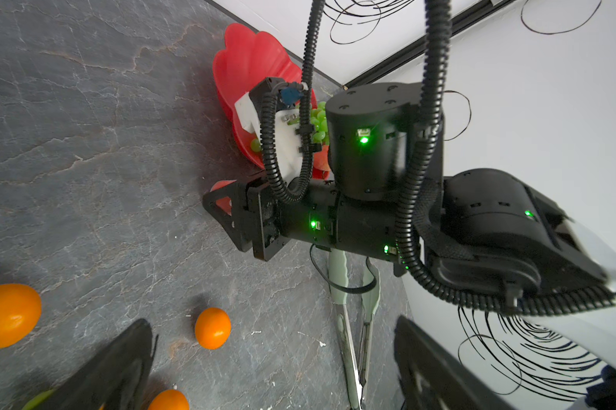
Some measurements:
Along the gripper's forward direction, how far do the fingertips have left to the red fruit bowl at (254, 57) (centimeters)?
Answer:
39.9 centimeters.
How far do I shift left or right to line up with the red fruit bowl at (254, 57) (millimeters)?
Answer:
26 millimeters left.
